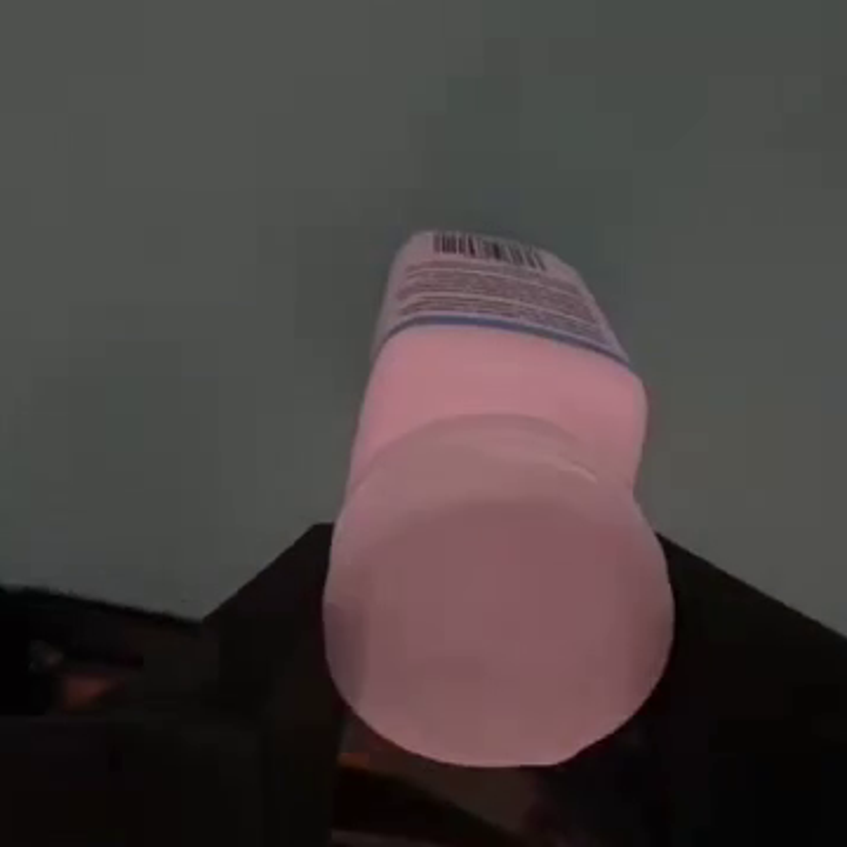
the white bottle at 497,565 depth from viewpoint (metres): 0.072
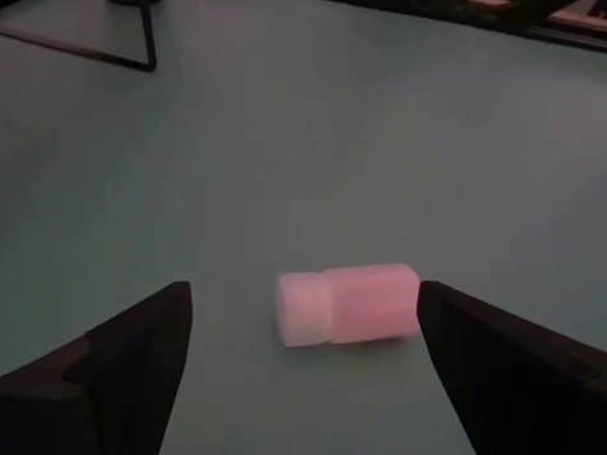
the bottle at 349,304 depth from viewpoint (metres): 0.176
